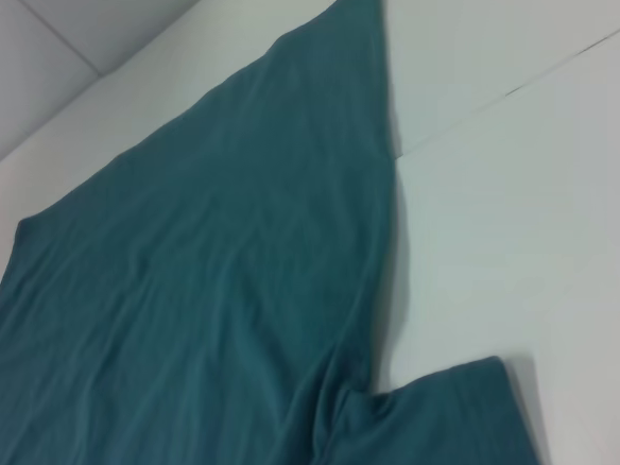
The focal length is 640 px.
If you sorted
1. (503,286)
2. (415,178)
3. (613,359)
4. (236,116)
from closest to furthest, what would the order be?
1. (613,359)
2. (503,286)
3. (415,178)
4. (236,116)

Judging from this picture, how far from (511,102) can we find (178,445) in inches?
11.12

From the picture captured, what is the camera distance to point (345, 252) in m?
0.39

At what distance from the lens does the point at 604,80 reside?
0.34m

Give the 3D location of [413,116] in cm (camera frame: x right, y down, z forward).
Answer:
(6.9, -7.8, 43.2)

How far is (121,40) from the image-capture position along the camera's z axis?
3.320 feet

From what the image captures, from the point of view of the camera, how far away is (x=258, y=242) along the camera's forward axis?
459mm

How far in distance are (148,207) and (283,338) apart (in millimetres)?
298

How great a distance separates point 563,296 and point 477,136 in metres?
0.13

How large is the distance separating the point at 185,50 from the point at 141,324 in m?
0.49

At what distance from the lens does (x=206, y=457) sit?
367 mm

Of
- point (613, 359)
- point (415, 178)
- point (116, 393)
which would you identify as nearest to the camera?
point (613, 359)

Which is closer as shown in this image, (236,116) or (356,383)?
(356,383)

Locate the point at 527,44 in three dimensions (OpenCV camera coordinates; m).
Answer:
(0.133, -0.115, 0.400)

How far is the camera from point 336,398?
0.33 metres

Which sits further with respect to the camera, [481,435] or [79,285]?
[79,285]

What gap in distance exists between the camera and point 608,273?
0.894ft

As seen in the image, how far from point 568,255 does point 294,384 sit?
0.513 feet

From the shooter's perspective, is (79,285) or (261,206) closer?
(261,206)

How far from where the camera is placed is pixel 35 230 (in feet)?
2.67

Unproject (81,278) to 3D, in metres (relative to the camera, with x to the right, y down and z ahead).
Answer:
(-0.224, 0.045, 0.633)

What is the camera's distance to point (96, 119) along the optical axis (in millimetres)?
948

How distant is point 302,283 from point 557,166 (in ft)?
0.53
